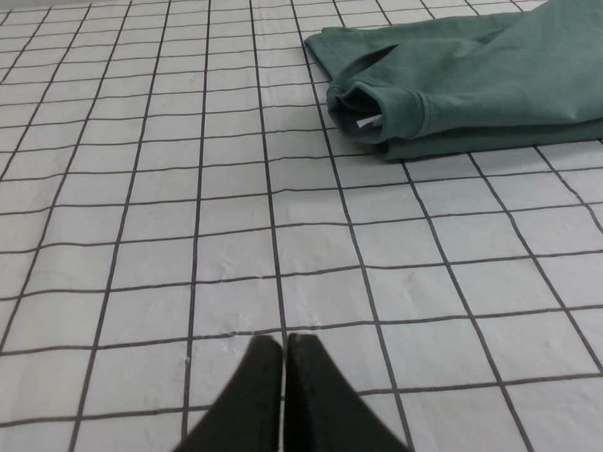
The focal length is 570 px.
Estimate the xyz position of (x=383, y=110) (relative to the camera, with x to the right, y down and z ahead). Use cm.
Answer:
(5.2, -7.3, 36.4)

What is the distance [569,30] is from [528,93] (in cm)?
11.4

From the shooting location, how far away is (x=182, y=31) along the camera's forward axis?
0.615 meters

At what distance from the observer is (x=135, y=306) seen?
308 mm

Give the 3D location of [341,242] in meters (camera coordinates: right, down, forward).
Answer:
(0.024, 0.010, 0.346)

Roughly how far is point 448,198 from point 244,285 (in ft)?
0.496

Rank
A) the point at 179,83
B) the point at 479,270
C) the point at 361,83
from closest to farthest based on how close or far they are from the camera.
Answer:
the point at 479,270
the point at 361,83
the point at 179,83

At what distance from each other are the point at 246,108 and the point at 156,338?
0.248m

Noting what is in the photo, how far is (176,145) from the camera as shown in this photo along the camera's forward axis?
1.434 ft

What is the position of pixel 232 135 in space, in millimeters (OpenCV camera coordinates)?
(-55, -72, 448)

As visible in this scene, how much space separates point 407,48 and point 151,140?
0.214 m

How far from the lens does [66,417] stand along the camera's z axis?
10.05 inches

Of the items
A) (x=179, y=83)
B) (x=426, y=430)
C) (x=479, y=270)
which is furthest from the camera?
(x=179, y=83)

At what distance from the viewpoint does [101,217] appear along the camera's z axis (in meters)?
0.369

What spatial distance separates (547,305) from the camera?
30.6cm

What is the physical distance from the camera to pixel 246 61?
0.552 metres

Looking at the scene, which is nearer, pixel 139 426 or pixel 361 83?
pixel 139 426

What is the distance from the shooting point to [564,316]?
0.983 feet

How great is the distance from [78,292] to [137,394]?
0.083 meters

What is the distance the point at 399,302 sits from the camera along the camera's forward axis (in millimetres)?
308

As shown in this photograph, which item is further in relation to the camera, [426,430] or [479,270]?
[479,270]

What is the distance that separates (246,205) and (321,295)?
0.316 feet
